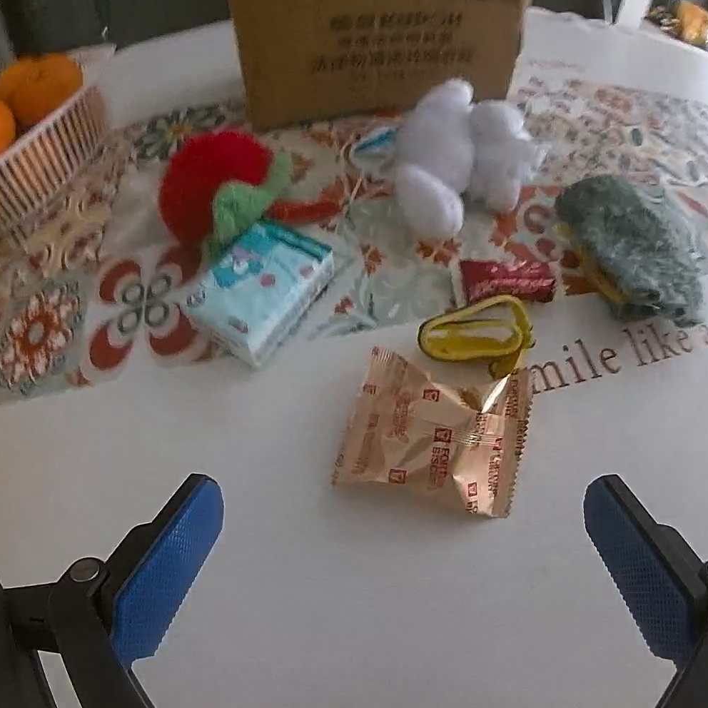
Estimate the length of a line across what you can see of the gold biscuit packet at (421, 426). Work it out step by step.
Actual size ≈ 8.0 cm
Opposite edges: (352, 412), (523, 448)
Apparent size = √((523 - 352)² + (448 - 412)²) = 175 px
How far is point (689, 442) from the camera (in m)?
0.211
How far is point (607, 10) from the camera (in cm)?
60.1
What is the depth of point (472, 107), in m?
0.250
